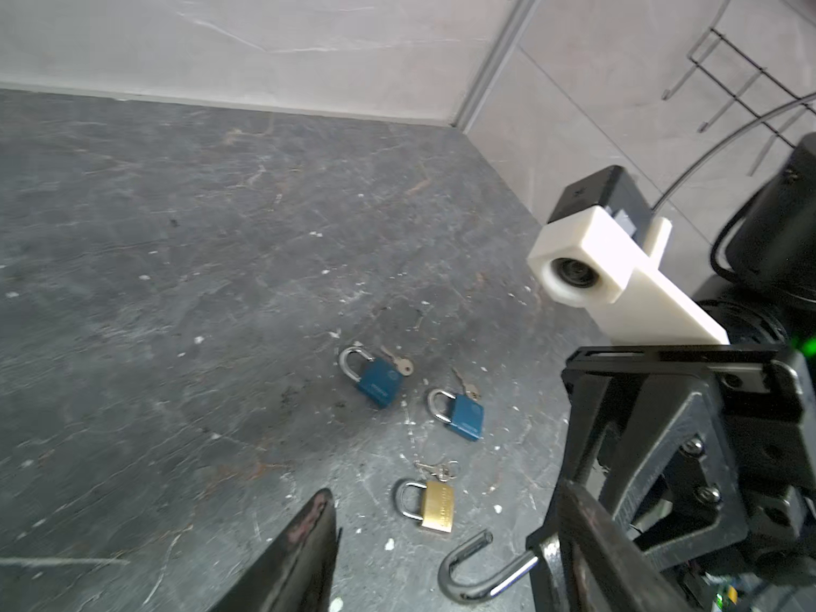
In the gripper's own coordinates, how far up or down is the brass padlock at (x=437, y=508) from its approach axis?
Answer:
Down by 0.196 m.
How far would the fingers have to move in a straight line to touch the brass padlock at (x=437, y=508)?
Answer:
0.242 m.
